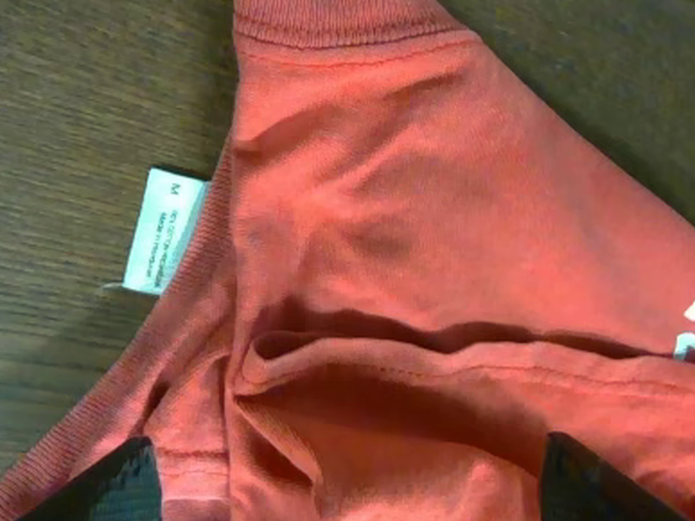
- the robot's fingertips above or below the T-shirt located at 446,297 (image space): Below
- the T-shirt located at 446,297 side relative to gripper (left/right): Right
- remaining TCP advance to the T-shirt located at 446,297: 0.075m
